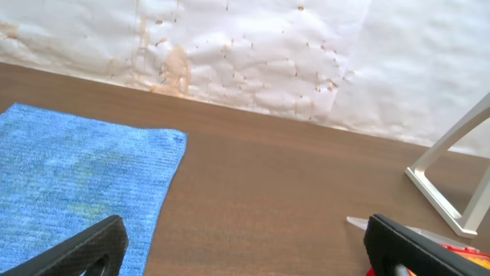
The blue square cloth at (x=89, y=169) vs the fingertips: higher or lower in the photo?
higher
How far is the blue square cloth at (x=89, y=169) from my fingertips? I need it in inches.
12.3 in
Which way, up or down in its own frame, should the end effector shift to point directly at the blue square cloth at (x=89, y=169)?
down
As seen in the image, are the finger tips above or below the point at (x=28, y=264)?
above
